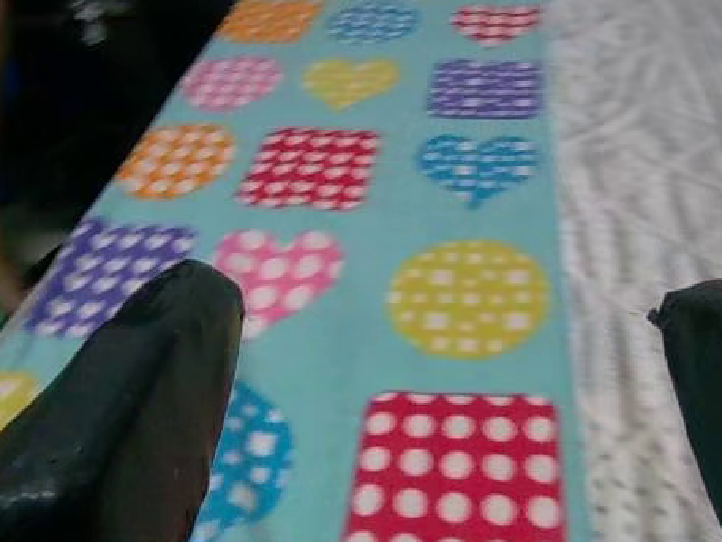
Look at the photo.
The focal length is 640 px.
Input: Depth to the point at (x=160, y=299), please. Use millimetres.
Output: 81 millimetres or so.
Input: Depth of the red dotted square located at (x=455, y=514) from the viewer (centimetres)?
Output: It's about 40.7 centimetres away.
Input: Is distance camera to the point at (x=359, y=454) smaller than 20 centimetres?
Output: nope
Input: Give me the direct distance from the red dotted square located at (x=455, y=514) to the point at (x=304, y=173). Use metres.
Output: Best guess: 0.410 metres.
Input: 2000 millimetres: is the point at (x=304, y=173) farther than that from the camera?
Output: nope
